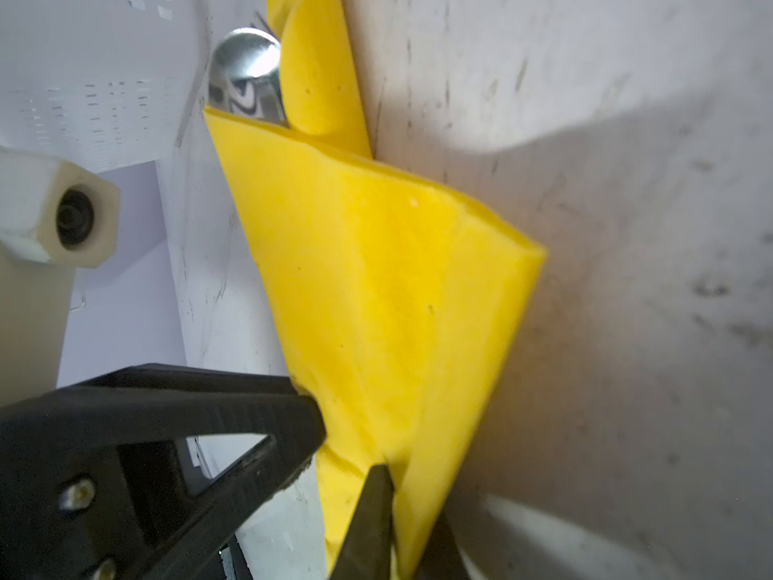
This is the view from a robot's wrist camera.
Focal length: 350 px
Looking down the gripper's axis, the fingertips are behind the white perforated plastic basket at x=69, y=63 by 14 centimeters.
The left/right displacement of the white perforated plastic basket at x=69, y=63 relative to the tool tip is 16 centimeters to the left.
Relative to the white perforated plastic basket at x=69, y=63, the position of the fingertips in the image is lower.
